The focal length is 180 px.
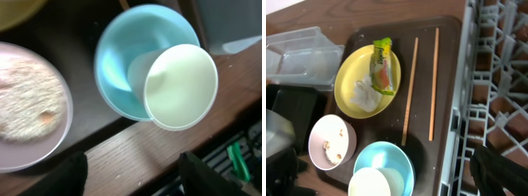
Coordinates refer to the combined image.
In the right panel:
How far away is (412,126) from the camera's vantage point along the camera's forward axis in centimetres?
35.4

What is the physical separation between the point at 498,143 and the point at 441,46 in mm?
207

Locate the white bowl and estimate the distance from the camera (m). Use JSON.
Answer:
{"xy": [317, 135], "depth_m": 0.414}

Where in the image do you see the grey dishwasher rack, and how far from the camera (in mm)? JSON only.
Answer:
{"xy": [460, 109], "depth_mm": 251}

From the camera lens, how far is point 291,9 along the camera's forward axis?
2.316 feet

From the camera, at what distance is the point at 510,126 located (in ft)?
0.948

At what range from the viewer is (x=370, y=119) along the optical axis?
400mm

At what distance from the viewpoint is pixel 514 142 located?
28.0 cm

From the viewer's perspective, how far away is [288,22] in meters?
0.690

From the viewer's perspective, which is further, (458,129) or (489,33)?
(489,33)

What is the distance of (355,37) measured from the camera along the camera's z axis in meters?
0.486

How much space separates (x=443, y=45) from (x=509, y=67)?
0.410ft

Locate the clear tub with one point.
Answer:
(290, 60)

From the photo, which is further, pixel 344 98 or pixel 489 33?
pixel 344 98

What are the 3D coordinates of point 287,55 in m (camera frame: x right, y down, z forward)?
(-0.399, -0.156, 0.608)

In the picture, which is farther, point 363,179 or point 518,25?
point 518,25

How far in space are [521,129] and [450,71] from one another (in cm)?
14.7

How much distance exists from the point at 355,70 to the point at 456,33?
0.248 m

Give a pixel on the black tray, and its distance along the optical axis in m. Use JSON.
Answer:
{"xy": [297, 106], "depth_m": 0.518}

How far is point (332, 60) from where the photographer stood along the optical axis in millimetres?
473

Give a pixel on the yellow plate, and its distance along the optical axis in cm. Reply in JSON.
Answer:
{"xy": [351, 73], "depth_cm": 45.1}

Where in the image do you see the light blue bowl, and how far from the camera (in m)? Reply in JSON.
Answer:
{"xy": [393, 158], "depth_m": 0.339}

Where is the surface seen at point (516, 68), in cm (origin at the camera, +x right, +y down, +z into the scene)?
(19.3, -4.8, 30.3)
